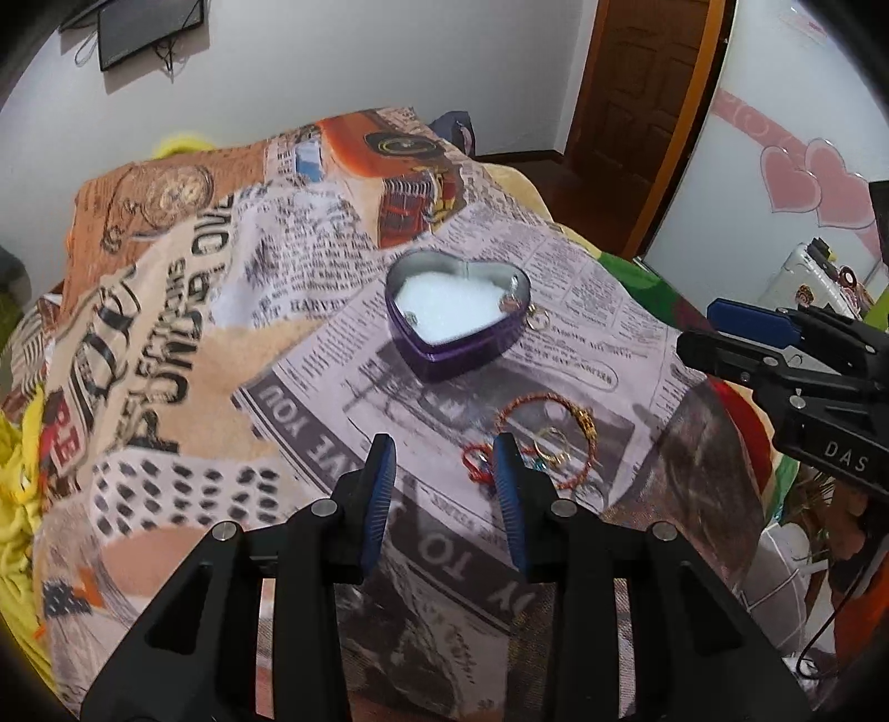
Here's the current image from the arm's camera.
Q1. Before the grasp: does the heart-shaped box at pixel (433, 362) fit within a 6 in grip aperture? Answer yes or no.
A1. yes

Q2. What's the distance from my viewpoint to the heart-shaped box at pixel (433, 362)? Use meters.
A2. ~0.195 m

